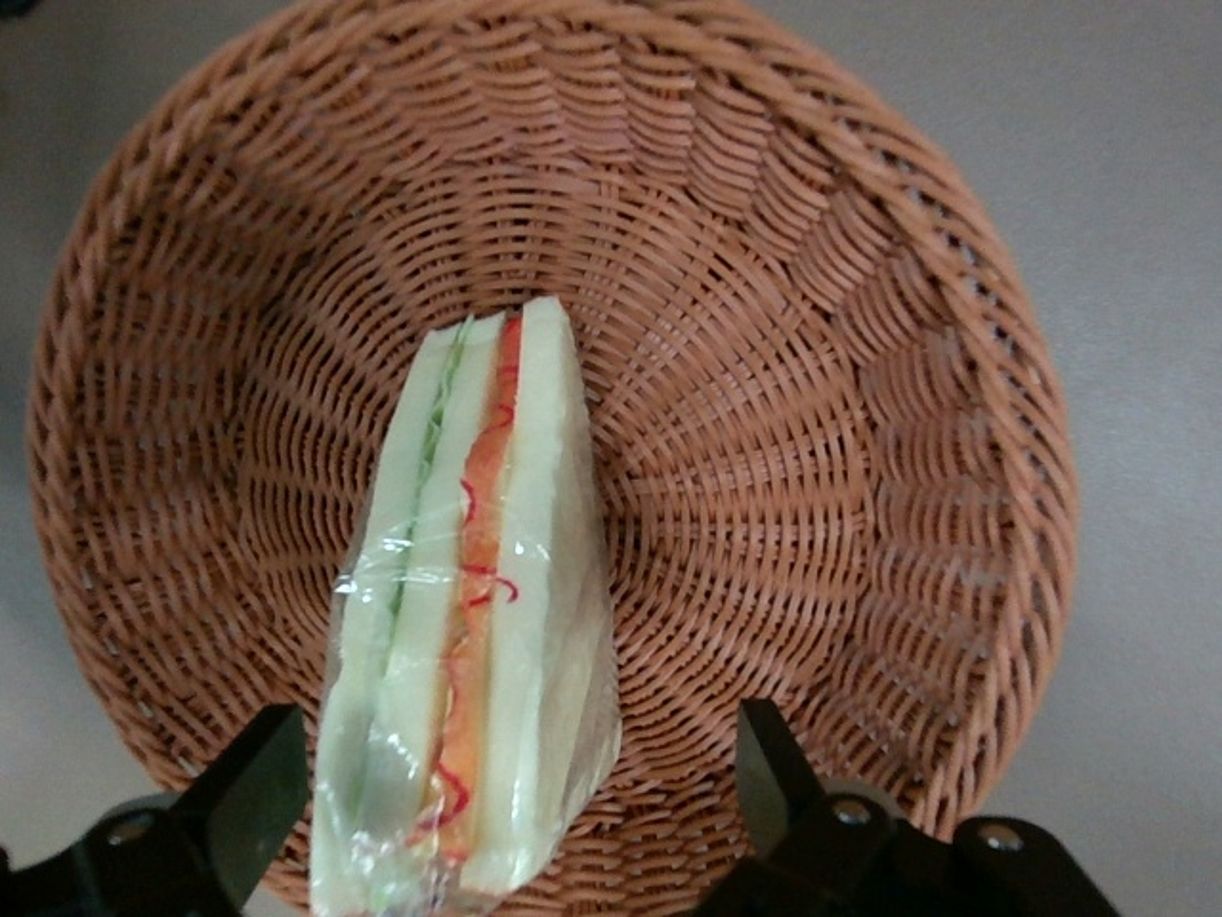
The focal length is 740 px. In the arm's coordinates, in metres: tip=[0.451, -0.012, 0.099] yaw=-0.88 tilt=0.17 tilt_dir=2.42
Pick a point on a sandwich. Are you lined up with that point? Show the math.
Sandwich: pixel (480, 631)
Spot straight below the gripper: (561, 705)
Error right in the image ≈ -0.016 m
Error up in the image ≈ 0.018 m
Image right, in the arm's axes = (cos(yaw), sin(yaw)) = (cos(-0.88), sin(-0.88)) = (0.637, -0.771)
Image up, in the arm's axes = (-sin(yaw), cos(yaw)) = (0.771, 0.637)
Move = error right × image right + error up × image up = -0.016 × (0.637, -0.771) + 0.018 × (0.771, 0.637) = (0.004, 0.024) m
Goal = tip + move = (0.451, -0.012) + (0.004, 0.024) = (0.455, 0.012) m
Length of the move = √(0.004² + 0.024²) = 0.024 m
Lined up (within 0.02 m)? 0.024 ≥ 0.02, so no
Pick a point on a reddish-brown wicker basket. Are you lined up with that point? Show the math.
Reddish-brown wicker basket: pixel (802, 383)
Spot straight below the gripper: (561, 705)
Error right in the image ≈ 0.056 m
Error up in the image ≈ 0.065 m
Image right, in the arm's axes = (cos(yaw), sin(yaw)) = (cos(-0.88), sin(-0.88)) = (0.637, -0.771)
Image up, in the arm's axes = (-sin(yaw), cos(yaw)) = (0.771, 0.637)
Move = error right × image right + error up × image up = 0.056 × (0.637, -0.771) + 0.065 × (0.771, 0.637) = (0.086, -0.002) m
Goal = tip + move = (0.451, -0.012) + (0.086, -0.002) = (0.537, -0.014) m
Length of the move = √(0.086² + (-0.002)²) = 0.086 m
Lined up (within 0.02 m)? 0.086 ≥ 0.02, so no
